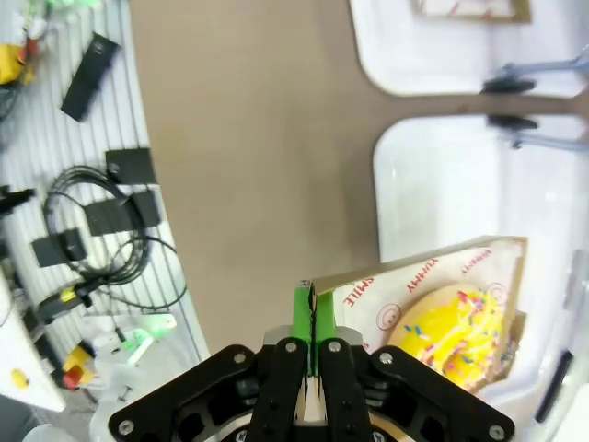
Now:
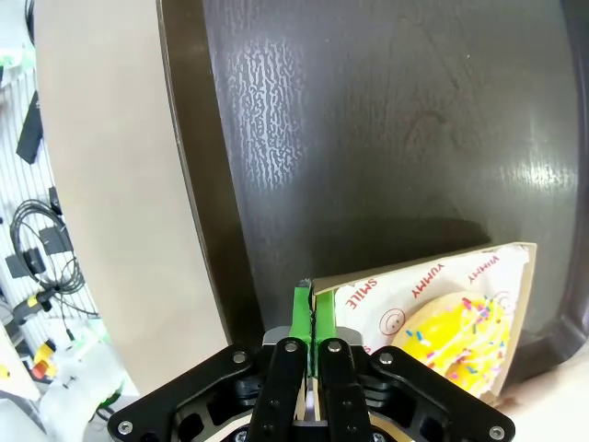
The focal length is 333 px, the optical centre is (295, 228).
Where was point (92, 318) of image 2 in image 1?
[148, 313]
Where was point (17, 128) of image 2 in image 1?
[63, 78]
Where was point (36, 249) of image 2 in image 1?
[75, 230]
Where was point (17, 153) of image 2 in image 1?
[60, 108]
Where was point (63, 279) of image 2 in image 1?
[113, 267]
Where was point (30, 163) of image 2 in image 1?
[78, 120]
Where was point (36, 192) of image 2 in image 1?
[84, 157]
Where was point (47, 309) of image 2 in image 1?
[88, 305]
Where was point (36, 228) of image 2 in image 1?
[80, 203]
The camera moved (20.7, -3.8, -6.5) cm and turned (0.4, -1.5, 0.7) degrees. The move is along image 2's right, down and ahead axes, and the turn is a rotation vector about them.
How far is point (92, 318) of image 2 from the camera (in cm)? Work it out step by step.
Match in image 1: (148, 313)
Lens distortion: too large to triangulate
Depth by eye ≈ 66.2 cm
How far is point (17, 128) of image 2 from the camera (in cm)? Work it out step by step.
Match in image 1: (63, 78)
Lens distortion: too large to triangulate
Depth by eye ≈ 53.4 cm
